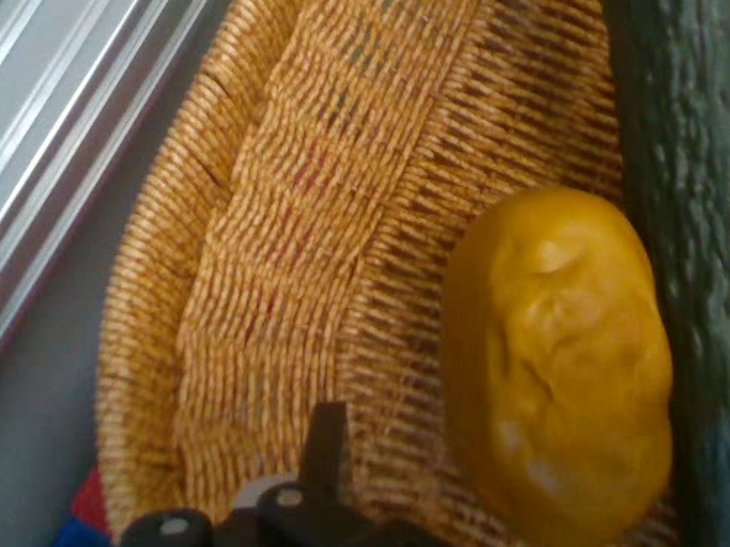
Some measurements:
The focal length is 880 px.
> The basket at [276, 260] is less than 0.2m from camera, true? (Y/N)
N.
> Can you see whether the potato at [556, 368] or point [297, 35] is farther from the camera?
Point [297, 35].
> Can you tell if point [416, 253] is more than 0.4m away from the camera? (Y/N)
N.
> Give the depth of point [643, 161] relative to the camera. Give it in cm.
About 23.2cm.
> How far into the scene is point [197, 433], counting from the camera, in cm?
About 24.7cm.
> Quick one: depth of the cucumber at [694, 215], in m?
About 0.223m.
